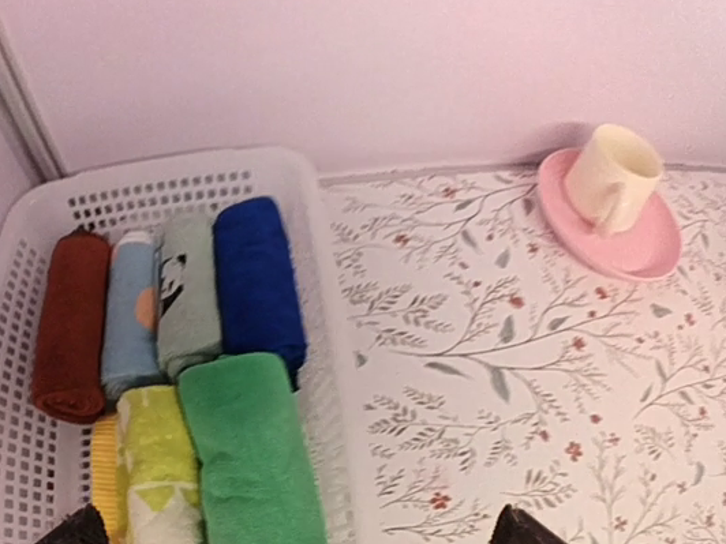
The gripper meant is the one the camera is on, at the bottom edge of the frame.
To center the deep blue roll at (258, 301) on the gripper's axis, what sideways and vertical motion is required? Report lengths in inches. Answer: left: 1.2 inches, down: 2.0 inches
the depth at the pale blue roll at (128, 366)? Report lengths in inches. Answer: roughly 12.6 inches
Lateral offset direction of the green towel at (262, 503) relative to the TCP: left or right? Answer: left
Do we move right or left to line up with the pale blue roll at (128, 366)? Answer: left
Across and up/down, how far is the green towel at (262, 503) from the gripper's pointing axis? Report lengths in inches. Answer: left: 0.9 inches, down: 4.9 inches
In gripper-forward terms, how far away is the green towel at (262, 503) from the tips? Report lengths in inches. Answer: roughly 4.5 inches
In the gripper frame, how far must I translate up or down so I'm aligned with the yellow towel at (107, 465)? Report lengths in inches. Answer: down: 5.6 inches
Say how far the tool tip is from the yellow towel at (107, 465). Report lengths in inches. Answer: roughly 9.9 inches
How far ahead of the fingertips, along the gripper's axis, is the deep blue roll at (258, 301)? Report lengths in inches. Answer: roughly 9.2 inches
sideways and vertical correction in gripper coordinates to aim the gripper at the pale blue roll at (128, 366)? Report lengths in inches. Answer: left: 4.9 inches, down: 3.5 inches
